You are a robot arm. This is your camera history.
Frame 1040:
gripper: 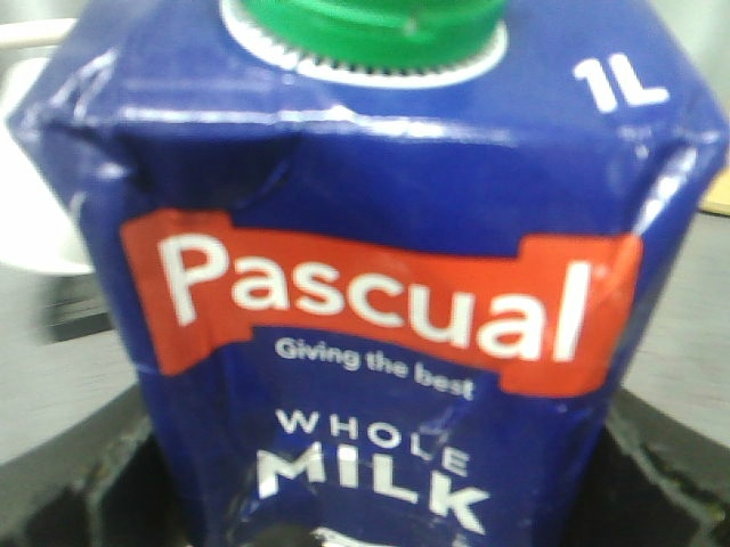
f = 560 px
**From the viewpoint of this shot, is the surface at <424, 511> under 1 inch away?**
no

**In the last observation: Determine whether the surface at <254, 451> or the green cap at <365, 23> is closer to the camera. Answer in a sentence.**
Of the surface at <254, 451> and the green cap at <365, 23>, the one in front from the camera's view is the green cap at <365, 23>.

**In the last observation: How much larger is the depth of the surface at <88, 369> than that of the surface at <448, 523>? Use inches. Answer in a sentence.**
From the viewpoint, the surface at <88, 369> is farther than the surface at <448, 523> by approximately 10.1 inches.

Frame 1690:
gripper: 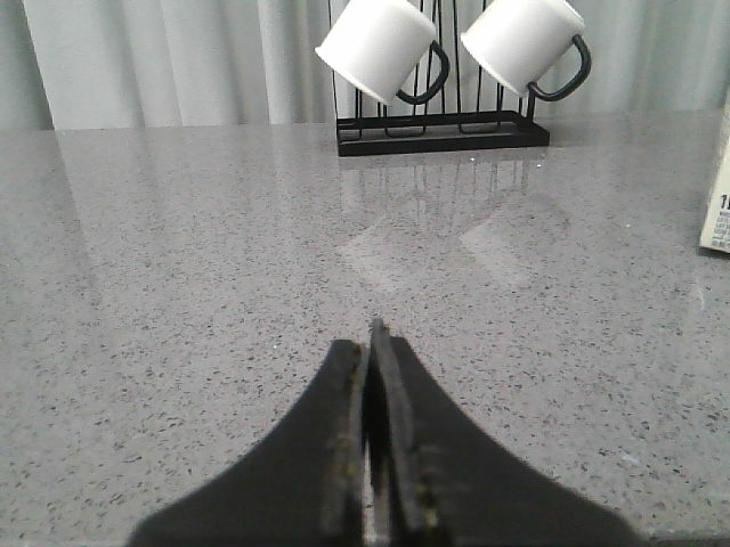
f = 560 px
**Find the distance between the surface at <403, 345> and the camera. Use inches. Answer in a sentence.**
From where the picture was taken, the surface at <403, 345> is about 4.5 inches away.

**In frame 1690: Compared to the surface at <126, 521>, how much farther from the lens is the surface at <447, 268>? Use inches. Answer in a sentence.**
Depth-wise, the surface at <447, 268> exceeds the surface at <126, 521> by 6.3 inches.

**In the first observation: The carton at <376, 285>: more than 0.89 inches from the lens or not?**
yes

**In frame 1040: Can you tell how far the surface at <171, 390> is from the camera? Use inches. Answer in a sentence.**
The surface at <171, 390> lies at roughly 2.7 inches from the camera.

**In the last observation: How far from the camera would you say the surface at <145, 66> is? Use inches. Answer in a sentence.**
Along the camera's viewing axis, the surface at <145, 66> is 29.7 inches out.

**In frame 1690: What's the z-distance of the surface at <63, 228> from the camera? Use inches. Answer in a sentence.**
Relative to the camera, the surface at <63, 228> sits at a depth of 17.1 inches.

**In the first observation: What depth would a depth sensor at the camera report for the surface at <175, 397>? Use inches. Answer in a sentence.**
The surface at <175, 397> sits 2.8 inches from the camera.

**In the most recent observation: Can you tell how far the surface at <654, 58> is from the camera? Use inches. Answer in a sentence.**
The distance from the camera to the surface at <654, 58> is 30.1 inches.

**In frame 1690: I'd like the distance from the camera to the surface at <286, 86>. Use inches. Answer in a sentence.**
Relative to the camera, the surface at <286, 86> sits at a depth of 29.3 inches.

